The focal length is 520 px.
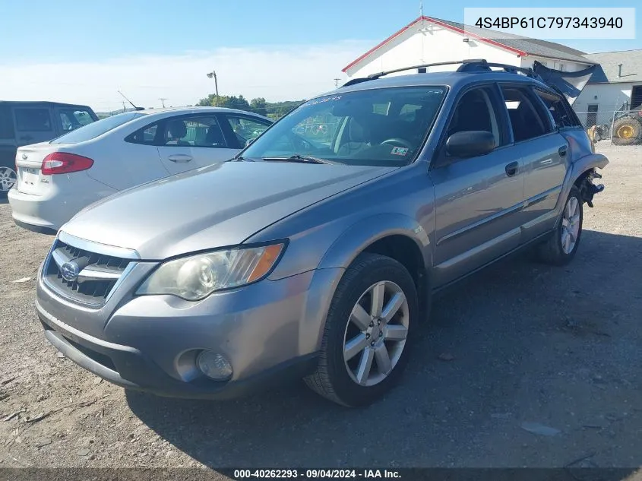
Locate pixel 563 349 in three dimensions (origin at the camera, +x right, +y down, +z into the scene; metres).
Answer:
(1.60, 0.72, 3.43)

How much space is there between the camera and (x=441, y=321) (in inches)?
155

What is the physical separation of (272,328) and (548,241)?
11.6 feet

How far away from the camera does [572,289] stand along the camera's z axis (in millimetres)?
4508

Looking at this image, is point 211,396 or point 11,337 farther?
point 11,337

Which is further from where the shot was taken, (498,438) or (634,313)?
(634,313)

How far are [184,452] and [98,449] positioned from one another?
0.45m

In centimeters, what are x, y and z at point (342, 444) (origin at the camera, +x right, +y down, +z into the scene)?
(11, 101, 257)

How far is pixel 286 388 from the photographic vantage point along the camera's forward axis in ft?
10.1

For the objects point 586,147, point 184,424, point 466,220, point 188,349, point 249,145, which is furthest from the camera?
point 586,147

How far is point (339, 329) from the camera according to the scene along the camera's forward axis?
2.53 metres

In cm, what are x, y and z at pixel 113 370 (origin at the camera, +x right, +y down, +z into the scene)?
(-97, 61, 243)

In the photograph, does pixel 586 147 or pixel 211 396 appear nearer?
pixel 211 396

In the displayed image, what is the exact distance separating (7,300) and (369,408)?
11.8ft

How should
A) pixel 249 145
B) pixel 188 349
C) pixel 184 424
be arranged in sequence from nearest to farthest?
1. pixel 188 349
2. pixel 184 424
3. pixel 249 145

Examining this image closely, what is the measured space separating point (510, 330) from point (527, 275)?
1.29m

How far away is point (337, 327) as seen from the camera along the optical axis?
2.52 metres

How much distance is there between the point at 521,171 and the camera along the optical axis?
13.1 feet

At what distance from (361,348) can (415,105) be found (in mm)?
1785

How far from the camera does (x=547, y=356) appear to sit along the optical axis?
3340 millimetres

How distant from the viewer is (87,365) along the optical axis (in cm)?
253

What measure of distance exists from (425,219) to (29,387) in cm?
263

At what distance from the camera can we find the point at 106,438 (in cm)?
270
